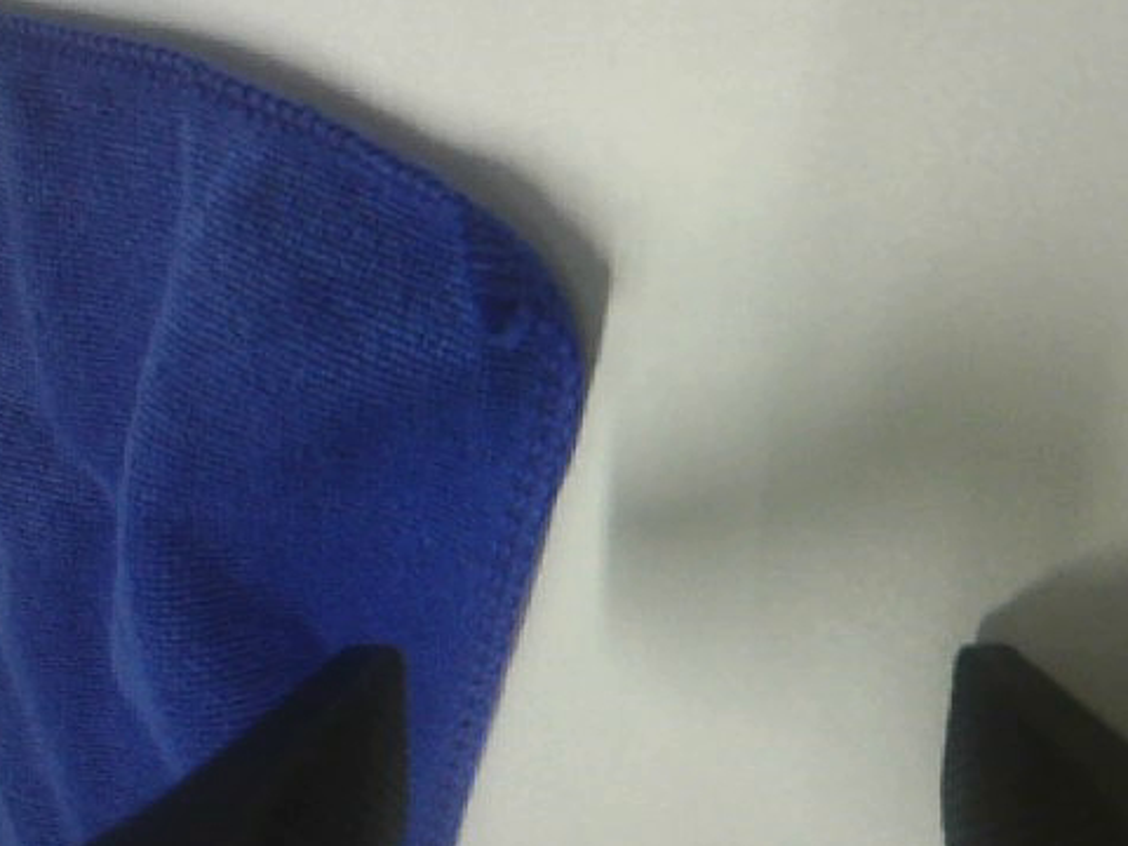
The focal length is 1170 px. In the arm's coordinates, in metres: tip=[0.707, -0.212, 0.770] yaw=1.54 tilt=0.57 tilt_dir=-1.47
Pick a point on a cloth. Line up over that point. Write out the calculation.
Cloth: at (252, 384)
Where the gripper would land: (811, 590)
Offset right in the picture ≈ -0.078 m
Offset up in the picture ≈ 0.014 m
Picture right, in the arm's axes = (cos(yaw), sin(yaw)) = (cos(1.54), sin(1.54)) = (0.031, 1.000)
Picture up, in the arm's axes = (-sin(yaw), cos(yaw)) = (-1.000, 0.031)
Move = offset right × picture right + offset up × picture up = -0.078 × (0.031, 1.000) + 0.014 × (-1.000, 0.031) = (-0.016, -0.078) m
New position = tip + move = (0.707, -0.212) + (-0.016, -0.078) = (0.691, -0.290) m
Distance to move = √((-0.016)² + (-0.078)²) = 0.080 m
Lined up to begin with (within 0.02 m)? 0.080 ≥ 0.02, so no
